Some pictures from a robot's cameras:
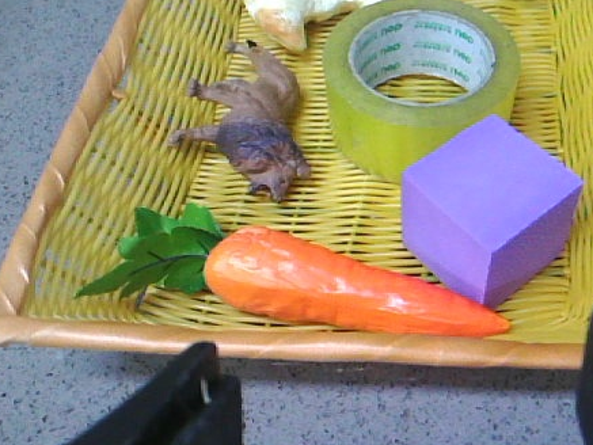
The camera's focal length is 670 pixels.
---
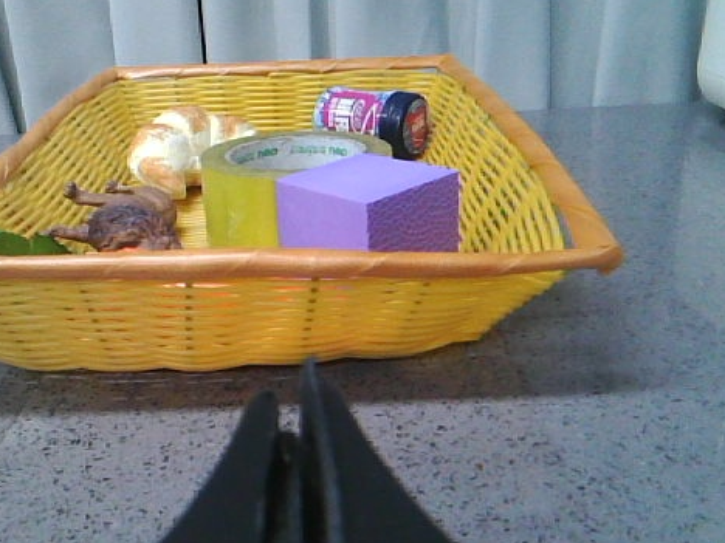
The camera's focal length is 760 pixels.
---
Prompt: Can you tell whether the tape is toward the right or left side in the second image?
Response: Left

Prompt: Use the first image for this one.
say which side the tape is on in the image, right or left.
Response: Right

